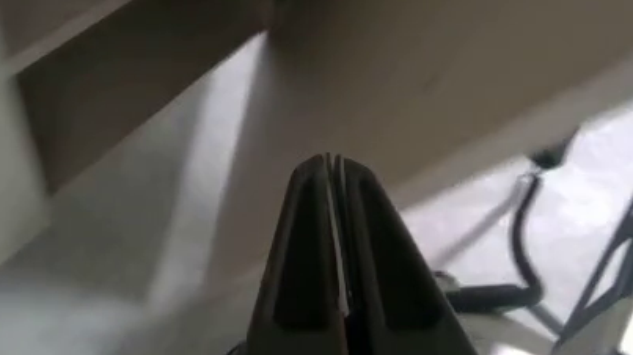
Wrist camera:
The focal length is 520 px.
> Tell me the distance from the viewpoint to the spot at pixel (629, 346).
383 millimetres
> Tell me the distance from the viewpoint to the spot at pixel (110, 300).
658 millimetres
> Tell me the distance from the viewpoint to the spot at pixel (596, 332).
407 millimetres
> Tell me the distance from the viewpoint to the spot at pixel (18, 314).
600 millimetres
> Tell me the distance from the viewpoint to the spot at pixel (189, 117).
782 millimetres
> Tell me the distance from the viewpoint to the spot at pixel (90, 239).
665 millimetres
